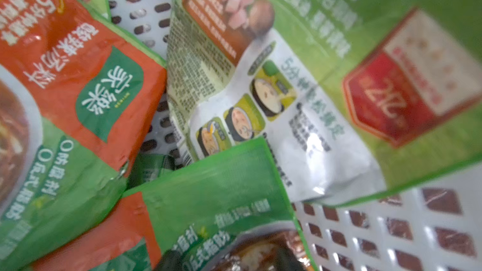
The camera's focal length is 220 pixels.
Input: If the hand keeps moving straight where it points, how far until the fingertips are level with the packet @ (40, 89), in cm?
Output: That'd be 4.1 centimeters.
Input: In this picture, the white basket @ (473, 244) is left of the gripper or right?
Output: The answer is right.
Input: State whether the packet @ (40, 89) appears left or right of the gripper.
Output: Going by the photo, left.
